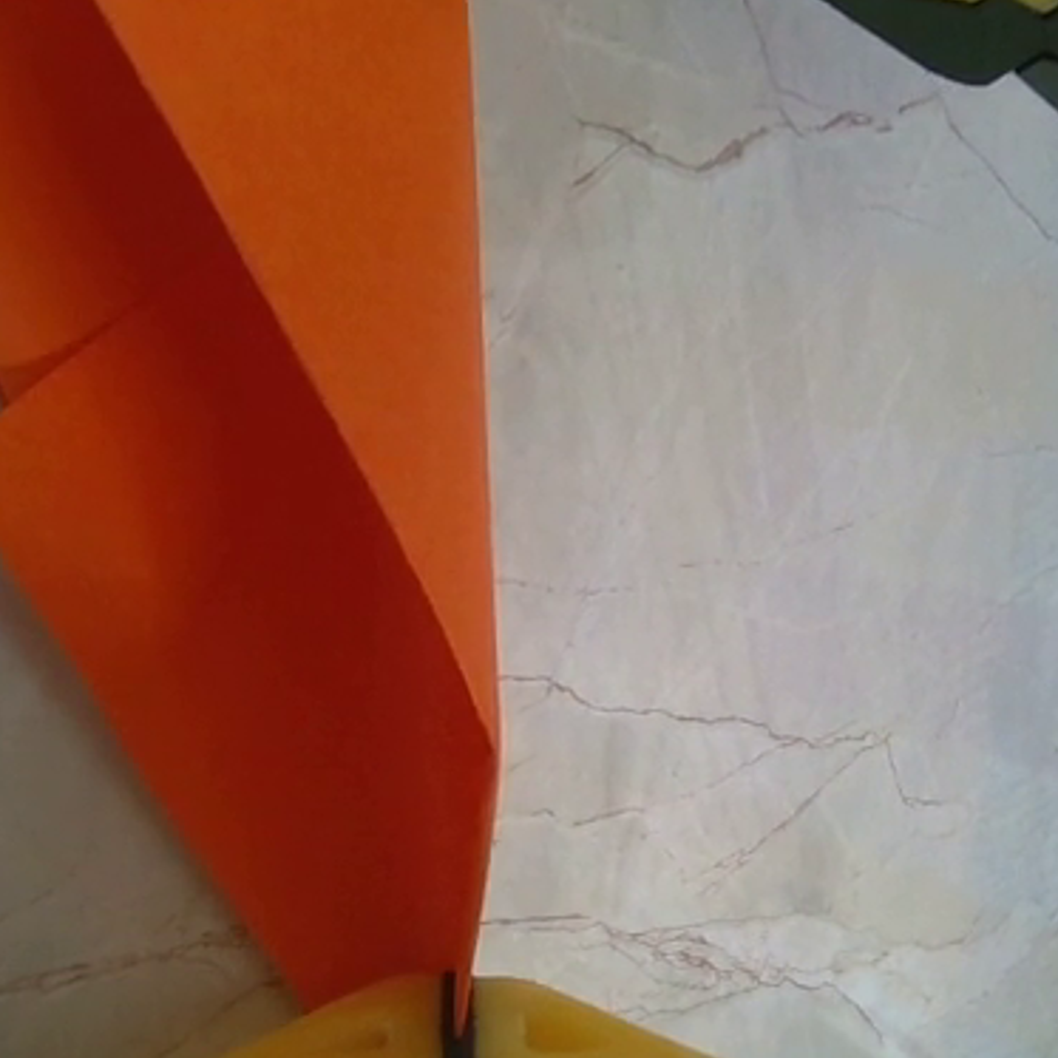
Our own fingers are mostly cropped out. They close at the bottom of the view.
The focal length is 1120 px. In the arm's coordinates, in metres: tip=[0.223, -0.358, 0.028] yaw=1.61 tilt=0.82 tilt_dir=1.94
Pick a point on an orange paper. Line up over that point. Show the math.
Orange paper: pixel (180, 154)
Going straight down, the gripper lands at: (383, 997)
Gap right in the image: about -0.019 m
Gap up in the image: about 0.068 m
Image right, in the arm's axes = (cos(yaw), sin(yaw)) = (cos(1.61), sin(1.61)) = (-0.039, 0.999)
Image up, in the arm's axes = (-sin(yaw), cos(yaw)) = (-0.999, -0.039)
Move = gap right * image right + gap up * image up = -0.019 * (-0.039, 0.999) + 0.068 * (-0.999, -0.039) = (-0.067, -0.022) m
Goal = tip + move = (0.223, -0.358) + (-0.067, -0.022) = (0.156, -0.380) m
Distance to move = sqrt((-0.067)^2 + (-0.022)^2) = 0.071 m
Lined up to begin with (within 0.02 m)? 0.071 >= 0.02, so no
